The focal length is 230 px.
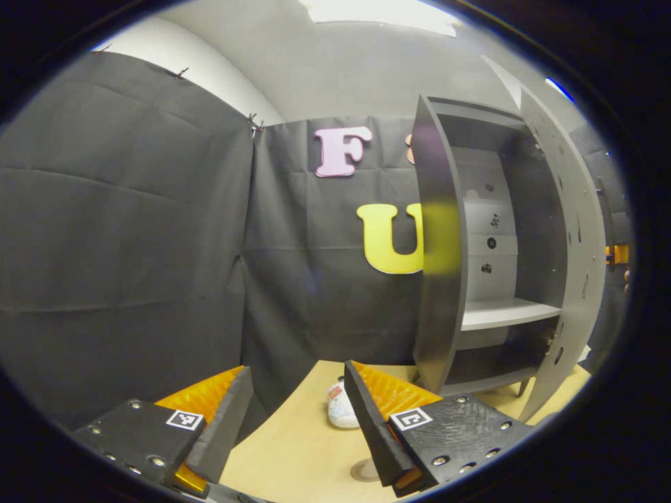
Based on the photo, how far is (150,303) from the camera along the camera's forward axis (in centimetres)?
49.2

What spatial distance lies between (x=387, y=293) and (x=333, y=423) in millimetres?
583

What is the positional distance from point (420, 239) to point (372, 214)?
0.754 ft

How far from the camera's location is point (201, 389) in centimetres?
8.6

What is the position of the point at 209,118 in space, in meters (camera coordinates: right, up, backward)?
(-0.561, 0.733, -0.752)

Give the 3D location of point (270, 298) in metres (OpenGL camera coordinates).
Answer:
(-0.280, -0.237, -0.929)

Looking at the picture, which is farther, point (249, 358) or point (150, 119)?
point (249, 358)

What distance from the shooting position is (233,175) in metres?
0.93

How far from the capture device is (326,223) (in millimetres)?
942

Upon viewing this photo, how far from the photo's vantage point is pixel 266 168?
3.356ft

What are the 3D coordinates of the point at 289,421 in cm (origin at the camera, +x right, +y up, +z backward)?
(-9.7, -52.0, -42.4)

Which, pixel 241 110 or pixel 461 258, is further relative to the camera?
pixel 241 110

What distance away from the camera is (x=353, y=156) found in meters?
0.97

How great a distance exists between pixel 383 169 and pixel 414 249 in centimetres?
43.1

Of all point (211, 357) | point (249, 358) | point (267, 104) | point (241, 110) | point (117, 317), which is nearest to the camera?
point (117, 317)

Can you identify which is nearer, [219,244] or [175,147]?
[175,147]

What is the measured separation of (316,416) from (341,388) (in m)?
0.13

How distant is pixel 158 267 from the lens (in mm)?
541

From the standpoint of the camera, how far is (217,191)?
834 millimetres

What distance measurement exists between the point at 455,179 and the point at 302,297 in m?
0.76

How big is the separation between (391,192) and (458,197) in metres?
0.55

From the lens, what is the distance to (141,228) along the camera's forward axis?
1.593ft

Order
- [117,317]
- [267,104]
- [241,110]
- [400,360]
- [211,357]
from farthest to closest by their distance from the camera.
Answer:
1. [267,104]
2. [241,110]
3. [400,360]
4. [211,357]
5. [117,317]
